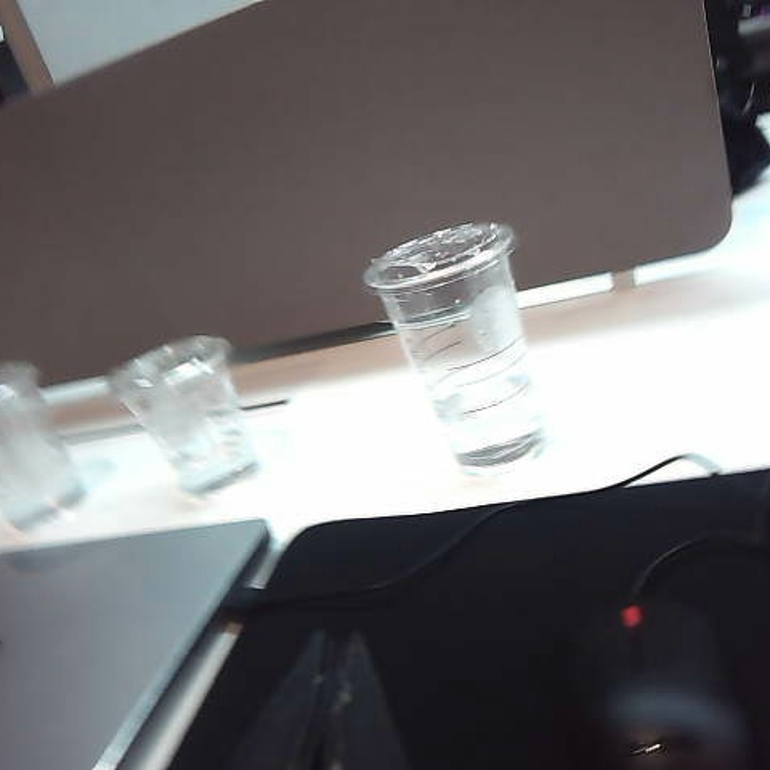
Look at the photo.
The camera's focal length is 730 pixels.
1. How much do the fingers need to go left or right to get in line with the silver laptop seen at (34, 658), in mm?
left: 211 millimetres
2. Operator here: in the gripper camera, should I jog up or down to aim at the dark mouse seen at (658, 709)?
down
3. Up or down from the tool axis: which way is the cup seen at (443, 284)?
down
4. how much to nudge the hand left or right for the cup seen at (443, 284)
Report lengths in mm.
right: 22 millimetres
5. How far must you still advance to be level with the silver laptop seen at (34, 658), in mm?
211 millimetres
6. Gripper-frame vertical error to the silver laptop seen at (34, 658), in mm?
down: 275 millimetres
